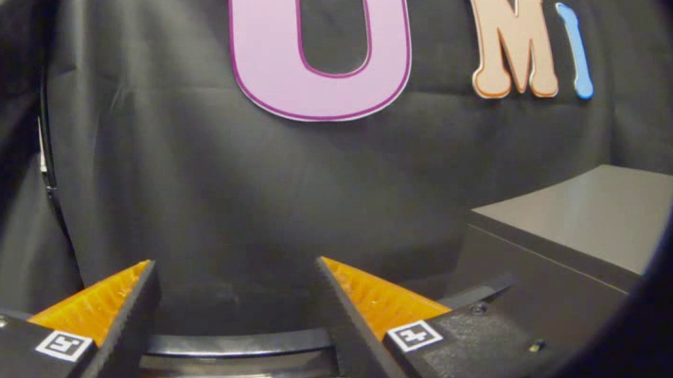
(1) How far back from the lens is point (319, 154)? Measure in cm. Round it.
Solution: 39 centimeters
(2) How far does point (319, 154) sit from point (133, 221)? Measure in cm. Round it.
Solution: 26 centimeters
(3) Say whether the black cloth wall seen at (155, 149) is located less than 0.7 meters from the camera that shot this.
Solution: yes
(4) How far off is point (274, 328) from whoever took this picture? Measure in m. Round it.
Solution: 0.43 meters
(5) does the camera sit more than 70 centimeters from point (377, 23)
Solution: no
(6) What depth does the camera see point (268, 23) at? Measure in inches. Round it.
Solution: 13 inches
